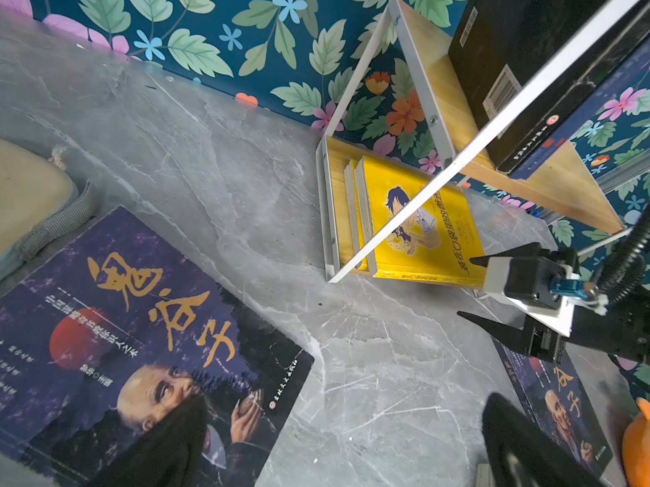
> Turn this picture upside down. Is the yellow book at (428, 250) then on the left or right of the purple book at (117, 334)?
Left
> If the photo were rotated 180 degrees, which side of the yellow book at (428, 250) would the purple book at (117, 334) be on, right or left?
Right
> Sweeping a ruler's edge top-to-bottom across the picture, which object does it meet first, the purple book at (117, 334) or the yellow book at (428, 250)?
The yellow book
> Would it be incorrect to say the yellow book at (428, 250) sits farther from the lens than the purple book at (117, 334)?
No
